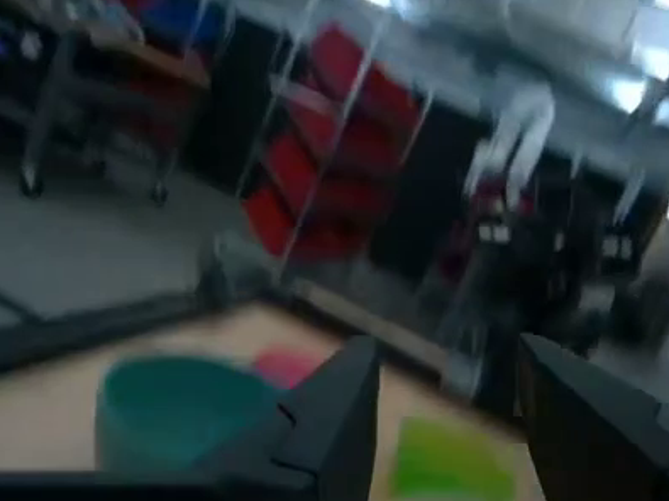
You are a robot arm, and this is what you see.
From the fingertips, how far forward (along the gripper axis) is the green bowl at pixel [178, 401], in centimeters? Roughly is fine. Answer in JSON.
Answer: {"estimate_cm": 26}
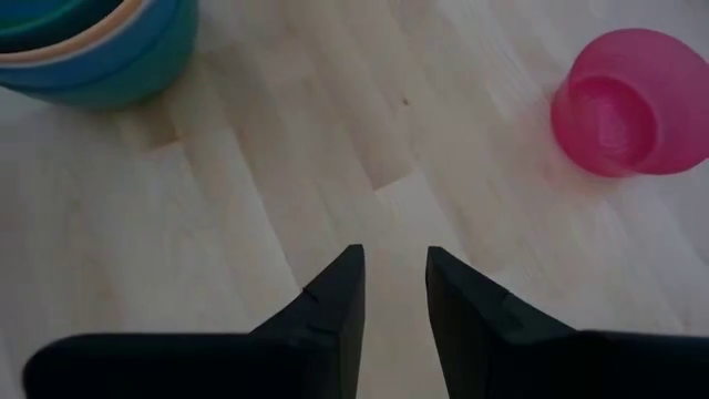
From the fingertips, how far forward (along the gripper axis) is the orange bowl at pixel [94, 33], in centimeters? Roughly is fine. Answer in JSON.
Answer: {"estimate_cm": 14}
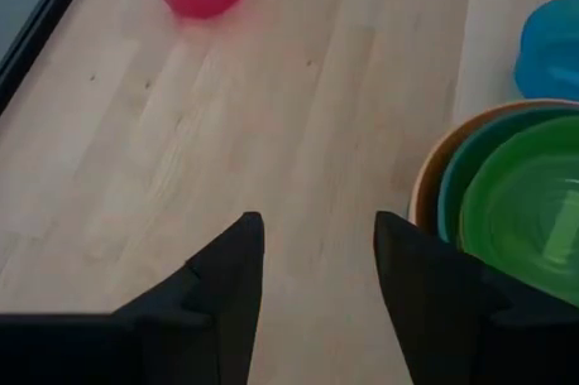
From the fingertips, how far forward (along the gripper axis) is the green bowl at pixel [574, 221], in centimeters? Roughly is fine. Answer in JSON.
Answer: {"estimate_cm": 12}
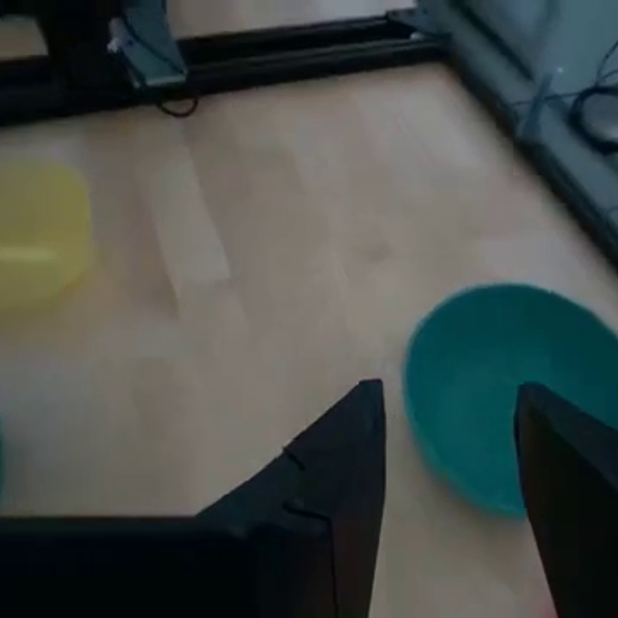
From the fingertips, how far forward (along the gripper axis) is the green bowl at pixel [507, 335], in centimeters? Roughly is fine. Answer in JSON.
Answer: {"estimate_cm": 26}
